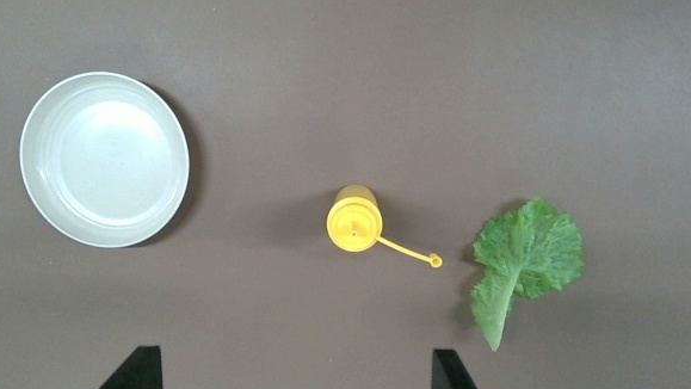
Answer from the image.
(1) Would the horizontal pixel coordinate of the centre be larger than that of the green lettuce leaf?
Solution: no
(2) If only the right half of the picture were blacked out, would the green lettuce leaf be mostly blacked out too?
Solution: yes
